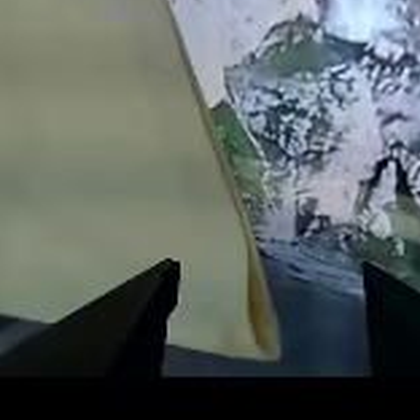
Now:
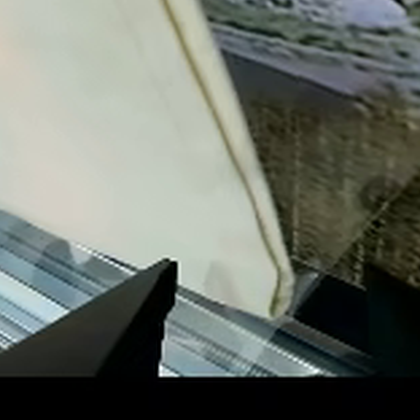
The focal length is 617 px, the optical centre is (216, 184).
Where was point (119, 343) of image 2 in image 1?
on the gripper
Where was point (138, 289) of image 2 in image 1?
on the gripper
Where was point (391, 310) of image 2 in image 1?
on the gripper
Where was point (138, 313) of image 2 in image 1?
on the gripper
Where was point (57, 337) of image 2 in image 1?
on the gripper
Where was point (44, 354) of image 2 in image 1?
on the gripper
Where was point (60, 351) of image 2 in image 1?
on the gripper
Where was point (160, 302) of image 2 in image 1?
on the gripper
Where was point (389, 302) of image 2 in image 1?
on the gripper
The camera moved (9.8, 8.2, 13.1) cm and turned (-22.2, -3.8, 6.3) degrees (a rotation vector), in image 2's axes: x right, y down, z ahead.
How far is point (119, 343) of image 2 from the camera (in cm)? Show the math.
In image 1: it moves with the camera, so can't triangulate
Depth ≈ 12.3 cm
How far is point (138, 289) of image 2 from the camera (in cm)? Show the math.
In image 1: it moves with the camera, so can't triangulate
Depth ≈ 14.2 cm
